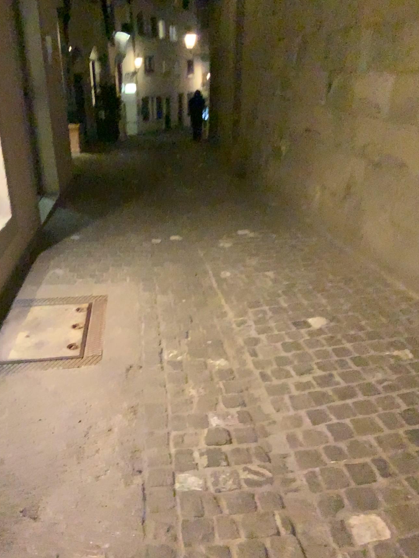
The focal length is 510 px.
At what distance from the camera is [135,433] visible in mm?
2025

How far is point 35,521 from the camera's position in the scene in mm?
1635

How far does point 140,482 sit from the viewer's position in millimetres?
1789

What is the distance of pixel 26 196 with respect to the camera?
387 cm

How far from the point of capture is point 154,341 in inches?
107

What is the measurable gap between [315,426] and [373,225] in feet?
6.91

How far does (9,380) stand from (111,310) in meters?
0.83

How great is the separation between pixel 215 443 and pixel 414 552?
0.77 metres

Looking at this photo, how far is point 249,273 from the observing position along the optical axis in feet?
12.0

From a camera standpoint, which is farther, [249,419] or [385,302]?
[385,302]

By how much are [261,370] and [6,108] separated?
2.50 meters

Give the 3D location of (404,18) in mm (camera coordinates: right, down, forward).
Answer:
(1255, -1670, 3285)

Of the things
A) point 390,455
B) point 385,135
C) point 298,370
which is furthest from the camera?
point 385,135

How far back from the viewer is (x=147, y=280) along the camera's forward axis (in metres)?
3.52

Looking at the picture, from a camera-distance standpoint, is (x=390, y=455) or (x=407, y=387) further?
(x=407, y=387)

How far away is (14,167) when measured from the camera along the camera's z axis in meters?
3.61

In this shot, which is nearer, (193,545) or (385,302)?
(193,545)

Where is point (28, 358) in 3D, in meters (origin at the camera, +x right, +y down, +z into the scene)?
(-0.89, 0.39, 2.53)

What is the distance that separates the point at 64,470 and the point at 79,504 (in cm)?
17

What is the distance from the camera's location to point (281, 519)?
1655 mm

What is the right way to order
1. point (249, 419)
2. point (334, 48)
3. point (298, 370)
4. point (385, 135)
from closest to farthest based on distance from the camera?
point (249, 419), point (298, 370), point (385, 135), point (334, 48)

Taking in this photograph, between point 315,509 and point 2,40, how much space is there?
3274 mm

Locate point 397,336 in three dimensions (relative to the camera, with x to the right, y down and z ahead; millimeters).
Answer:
(983, 302, 2680)
